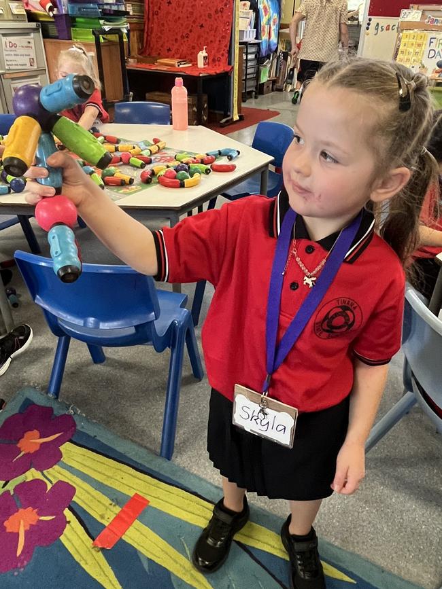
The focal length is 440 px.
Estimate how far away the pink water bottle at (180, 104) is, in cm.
232.0
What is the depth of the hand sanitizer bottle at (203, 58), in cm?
498.8
